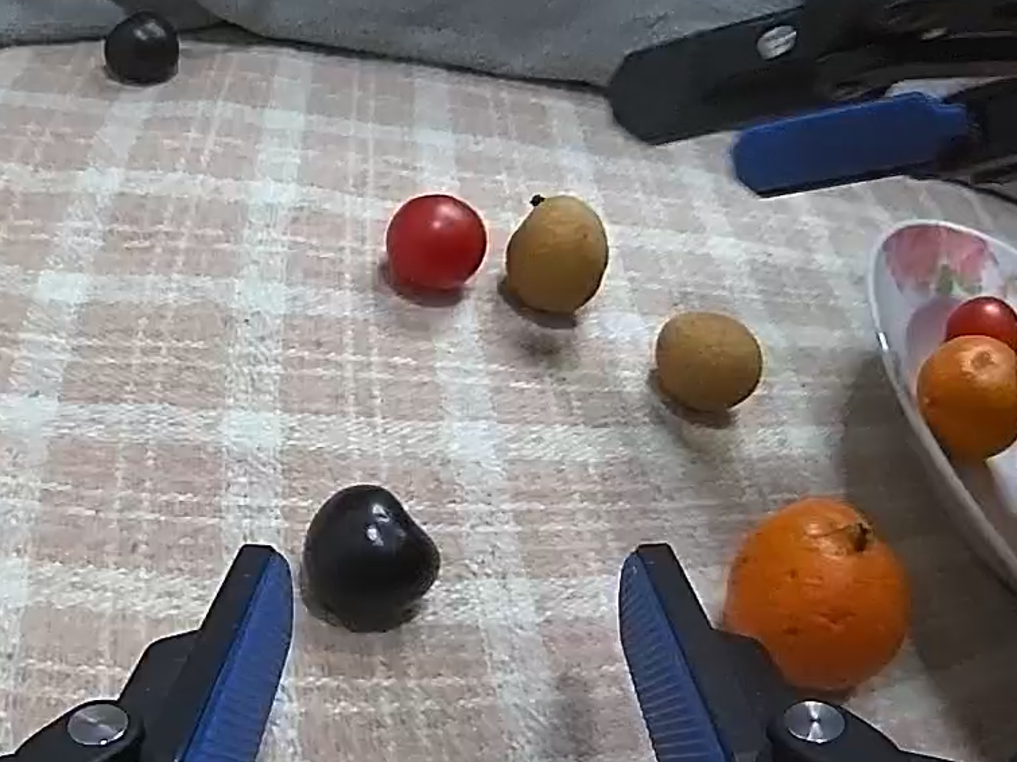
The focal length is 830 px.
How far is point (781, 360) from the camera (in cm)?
23.3
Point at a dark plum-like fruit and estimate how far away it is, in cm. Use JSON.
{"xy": [368, 556], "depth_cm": 14.0}
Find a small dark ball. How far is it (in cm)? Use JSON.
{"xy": [142, 47], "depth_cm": 23.6}
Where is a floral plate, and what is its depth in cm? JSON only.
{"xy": [903, 265], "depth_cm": 23.8}
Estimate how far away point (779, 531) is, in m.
0.15
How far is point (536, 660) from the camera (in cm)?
15.1
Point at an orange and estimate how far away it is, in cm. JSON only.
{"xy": [815, 593], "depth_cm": 14.2}
